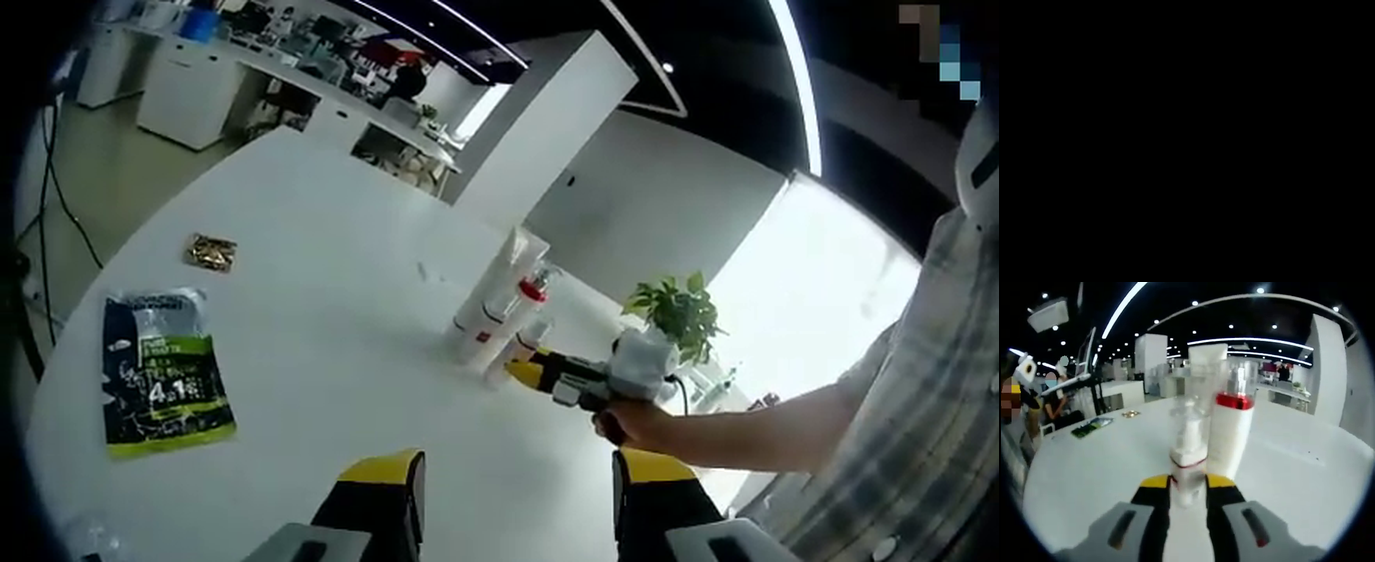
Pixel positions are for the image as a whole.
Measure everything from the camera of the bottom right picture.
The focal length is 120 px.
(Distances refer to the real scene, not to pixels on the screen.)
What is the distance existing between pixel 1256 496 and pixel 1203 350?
210 millimetres

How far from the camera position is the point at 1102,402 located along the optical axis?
1.279m

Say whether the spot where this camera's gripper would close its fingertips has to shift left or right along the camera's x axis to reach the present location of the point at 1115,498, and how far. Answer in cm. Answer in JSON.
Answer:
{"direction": "left", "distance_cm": 11.1}

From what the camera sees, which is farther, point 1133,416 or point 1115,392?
point 1115,392

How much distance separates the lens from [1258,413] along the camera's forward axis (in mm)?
455

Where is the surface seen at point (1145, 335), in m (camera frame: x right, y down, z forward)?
(-1.522, -3.094, 3.412)

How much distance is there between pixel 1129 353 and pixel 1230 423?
6.270 m

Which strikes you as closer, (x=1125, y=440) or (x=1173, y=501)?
(x=1173, y=501)

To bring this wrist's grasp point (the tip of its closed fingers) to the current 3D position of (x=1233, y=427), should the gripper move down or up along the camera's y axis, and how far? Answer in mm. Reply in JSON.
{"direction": "up", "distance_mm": 49}

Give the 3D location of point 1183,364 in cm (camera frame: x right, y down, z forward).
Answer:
(-19.8, -257.4, 513.5)

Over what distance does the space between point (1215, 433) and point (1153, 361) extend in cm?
460.1

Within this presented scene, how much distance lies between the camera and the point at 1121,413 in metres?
0.447

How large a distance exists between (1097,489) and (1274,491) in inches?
10.64

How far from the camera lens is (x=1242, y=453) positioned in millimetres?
136

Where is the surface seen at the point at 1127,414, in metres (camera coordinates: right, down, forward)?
(-0.230, -0.025, 0.431)

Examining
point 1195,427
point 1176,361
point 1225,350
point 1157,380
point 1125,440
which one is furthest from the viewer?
point 1176,361

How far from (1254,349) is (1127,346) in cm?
597.2

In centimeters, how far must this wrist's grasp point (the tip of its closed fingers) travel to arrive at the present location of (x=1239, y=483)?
8.1

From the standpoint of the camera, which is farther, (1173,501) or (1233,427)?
(1173,501)

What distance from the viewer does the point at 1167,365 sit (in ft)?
11.902

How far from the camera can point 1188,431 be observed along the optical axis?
0.092m

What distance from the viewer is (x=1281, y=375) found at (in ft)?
8.670

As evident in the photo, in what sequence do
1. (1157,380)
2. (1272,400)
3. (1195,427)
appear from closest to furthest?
(1195,427) < (1272,400) < (1157,380)

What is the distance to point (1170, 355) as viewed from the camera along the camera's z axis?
4969 mm

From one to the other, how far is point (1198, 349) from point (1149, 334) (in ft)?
15.679

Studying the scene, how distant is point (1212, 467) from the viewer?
0.142 meters

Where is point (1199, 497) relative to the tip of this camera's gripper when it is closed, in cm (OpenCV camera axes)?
(0.4, 4.5, 1.1)
